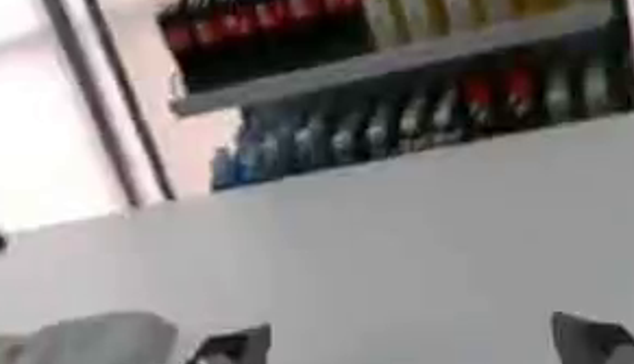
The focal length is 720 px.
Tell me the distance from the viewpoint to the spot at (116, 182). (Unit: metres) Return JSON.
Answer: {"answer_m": 2.43}
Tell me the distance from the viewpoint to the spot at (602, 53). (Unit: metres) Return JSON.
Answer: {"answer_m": 1.38}
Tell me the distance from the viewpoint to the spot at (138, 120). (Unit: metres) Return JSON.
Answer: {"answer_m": 1.47}
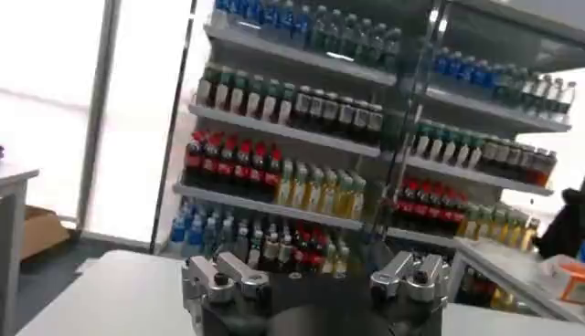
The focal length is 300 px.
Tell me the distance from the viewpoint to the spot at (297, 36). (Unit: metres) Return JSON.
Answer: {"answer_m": 1.37}
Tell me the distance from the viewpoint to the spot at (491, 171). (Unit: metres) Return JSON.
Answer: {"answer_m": 1.56}
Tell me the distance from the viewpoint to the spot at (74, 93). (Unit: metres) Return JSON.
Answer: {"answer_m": 1.81}
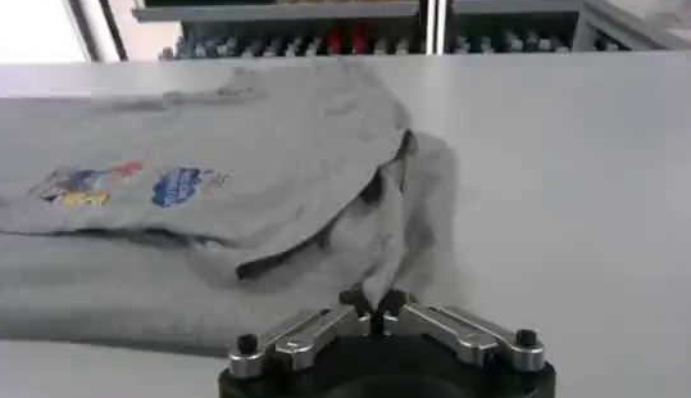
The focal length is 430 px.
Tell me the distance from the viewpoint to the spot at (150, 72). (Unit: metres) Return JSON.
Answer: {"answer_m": 0.60}
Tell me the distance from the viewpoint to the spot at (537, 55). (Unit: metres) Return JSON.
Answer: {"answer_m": 0.56}
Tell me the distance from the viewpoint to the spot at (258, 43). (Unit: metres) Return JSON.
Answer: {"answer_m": 1.48}
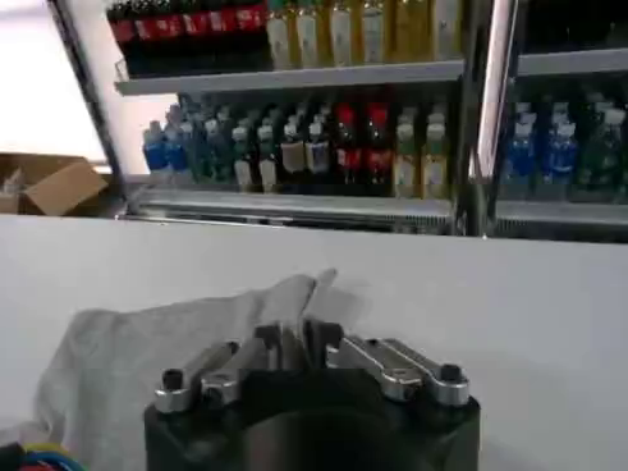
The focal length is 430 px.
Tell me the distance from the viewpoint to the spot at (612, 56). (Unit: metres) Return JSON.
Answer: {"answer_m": 0.82}
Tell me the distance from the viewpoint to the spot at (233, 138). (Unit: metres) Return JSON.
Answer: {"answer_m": 1.16}
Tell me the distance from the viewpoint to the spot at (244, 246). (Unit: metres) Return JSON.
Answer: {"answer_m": 0.30}
